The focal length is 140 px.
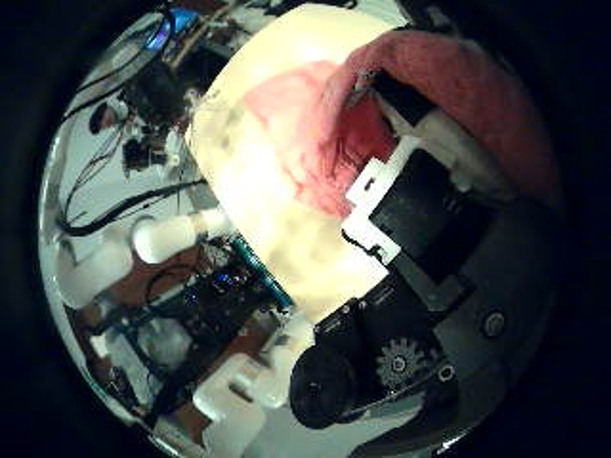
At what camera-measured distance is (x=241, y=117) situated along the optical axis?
0.321m

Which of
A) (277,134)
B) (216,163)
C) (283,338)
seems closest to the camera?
(277,134)

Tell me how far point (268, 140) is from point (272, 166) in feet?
0.222

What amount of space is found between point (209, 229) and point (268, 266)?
0.684ft

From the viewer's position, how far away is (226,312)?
371 mm

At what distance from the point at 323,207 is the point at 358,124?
17.2cm

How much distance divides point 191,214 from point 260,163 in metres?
0.249

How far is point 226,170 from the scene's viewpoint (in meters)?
0.389

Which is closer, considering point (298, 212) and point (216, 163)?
point (298, 212)

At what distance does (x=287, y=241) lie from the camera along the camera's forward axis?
361mm

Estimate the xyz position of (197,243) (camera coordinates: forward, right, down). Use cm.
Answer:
(36.4, -30.3, 5.3)

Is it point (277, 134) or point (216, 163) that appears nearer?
point (277, 134)

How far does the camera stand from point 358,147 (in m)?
0.230

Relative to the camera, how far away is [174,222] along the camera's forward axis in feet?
0.974

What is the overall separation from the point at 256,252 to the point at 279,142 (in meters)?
0.307

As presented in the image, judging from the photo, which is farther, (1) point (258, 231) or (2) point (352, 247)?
(1) point (258, 231)

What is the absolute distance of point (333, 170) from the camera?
0.857ft

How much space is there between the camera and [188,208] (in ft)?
5.026

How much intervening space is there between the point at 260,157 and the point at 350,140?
0.216 metres

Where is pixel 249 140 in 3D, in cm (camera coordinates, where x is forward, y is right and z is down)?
(33.0, -13.6, -22.3)

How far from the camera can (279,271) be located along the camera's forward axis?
39.9 centimetres

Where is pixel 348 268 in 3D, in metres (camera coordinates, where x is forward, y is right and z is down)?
(0.312, 0.108, 0.098)

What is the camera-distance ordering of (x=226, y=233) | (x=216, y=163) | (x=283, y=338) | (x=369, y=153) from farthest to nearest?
(x=226, y=233) > (x=216, y=163) > (x=283, y=338) > (x=369, y=153)
